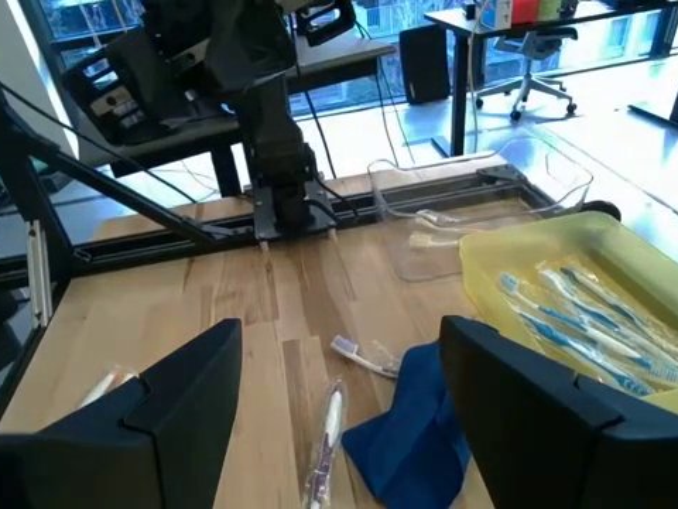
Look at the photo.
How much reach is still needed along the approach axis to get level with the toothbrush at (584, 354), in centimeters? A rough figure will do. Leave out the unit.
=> 27
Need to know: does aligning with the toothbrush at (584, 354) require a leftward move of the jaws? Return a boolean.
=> false
